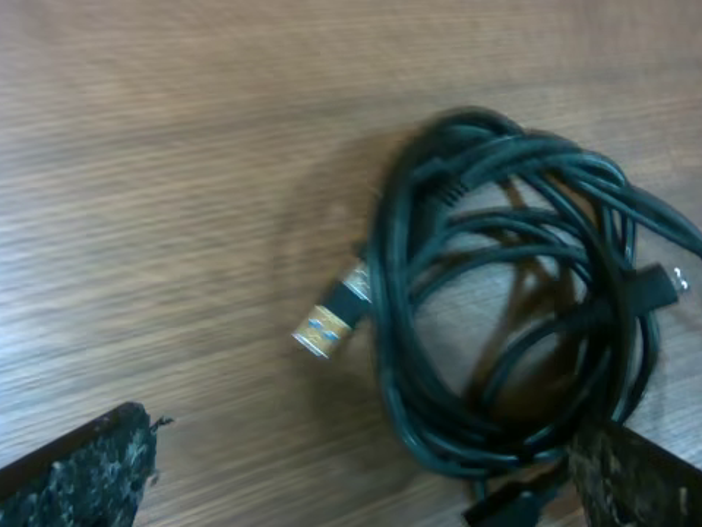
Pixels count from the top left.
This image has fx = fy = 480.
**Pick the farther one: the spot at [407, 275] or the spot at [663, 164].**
the spot at [663, 164]

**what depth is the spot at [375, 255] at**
approximately 0.149 metres

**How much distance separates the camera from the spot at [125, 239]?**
approximately 0.146 metres

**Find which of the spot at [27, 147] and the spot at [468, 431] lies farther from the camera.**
the spot at [468, 431]

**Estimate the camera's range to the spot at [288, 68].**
approximately 0.164 metres

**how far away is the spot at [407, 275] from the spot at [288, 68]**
approximately 0.082 metres

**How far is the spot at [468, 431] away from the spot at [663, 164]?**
approximately 0.151 metres

